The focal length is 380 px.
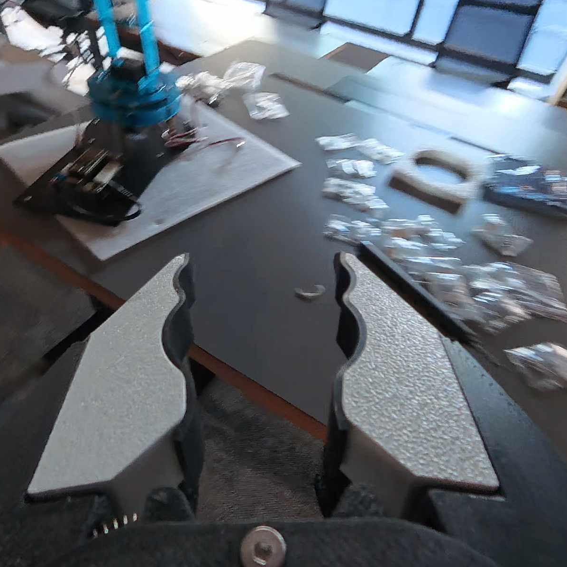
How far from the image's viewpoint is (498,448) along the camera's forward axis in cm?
6.8

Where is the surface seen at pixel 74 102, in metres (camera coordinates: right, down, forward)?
(-0.749, -0.641, 1.339)

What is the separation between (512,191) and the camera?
0.575m

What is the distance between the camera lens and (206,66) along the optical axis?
78.5 cm

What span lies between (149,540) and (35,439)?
0.032 metres

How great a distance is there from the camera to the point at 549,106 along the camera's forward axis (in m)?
1.901

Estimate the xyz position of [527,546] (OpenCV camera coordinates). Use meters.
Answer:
(0.034, 0.037, 0.055)

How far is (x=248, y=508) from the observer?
3.881 ft

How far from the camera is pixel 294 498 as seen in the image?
4.001 ft

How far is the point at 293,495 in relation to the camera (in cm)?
122.5

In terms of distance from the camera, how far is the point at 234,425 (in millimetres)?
1349

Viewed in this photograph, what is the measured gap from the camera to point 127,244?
0.420 m

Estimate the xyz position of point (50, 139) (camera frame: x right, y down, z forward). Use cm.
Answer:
(-33.6, -20.5, 53.8)
